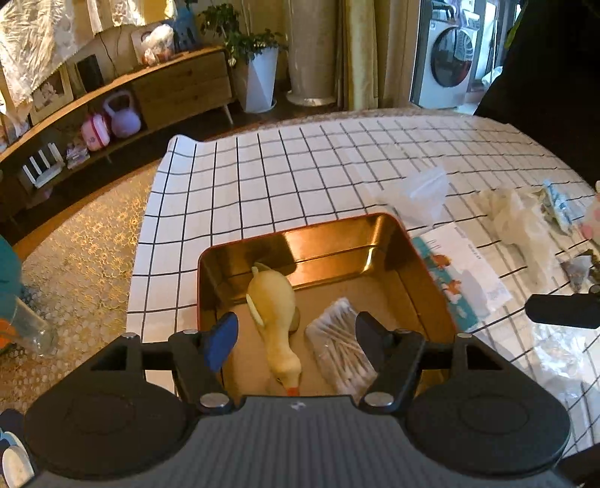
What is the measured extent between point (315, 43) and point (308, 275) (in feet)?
5.04

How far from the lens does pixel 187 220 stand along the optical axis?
0.35 meters

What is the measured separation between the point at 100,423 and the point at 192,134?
5.475 ft

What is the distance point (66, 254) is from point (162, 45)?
132.3cm

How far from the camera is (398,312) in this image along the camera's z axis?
25.2cm

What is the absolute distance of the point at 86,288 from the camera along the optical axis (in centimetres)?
29.2

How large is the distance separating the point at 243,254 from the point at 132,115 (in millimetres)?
1395

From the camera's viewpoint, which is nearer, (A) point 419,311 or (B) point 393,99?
(A) point 419,311

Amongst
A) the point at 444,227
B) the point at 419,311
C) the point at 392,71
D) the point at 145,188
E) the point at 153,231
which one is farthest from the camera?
the point at 392,71

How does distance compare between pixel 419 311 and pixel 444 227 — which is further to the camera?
pixel 444 227

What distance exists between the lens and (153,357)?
8.4 cm

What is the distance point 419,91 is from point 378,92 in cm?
29.2

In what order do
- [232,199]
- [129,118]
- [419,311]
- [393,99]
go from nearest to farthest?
[419,311]
[232,199]
[129,118]
[393,99]

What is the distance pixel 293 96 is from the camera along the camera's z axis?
1.61 meters

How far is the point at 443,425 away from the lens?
0.04m

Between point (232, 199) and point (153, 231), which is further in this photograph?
point (232, 199)

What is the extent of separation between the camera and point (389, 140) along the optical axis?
44.4cm

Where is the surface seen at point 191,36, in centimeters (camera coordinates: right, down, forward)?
(-61.5, -123.9, 119.9)

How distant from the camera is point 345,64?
1288mm

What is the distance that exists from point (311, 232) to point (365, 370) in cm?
12.6

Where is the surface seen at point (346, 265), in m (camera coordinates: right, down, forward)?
(0.050, 0.016, 0.287)

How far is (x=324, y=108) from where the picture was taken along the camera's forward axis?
1554 mm

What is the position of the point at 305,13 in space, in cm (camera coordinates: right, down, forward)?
(4.1, -126.7, 111.1)
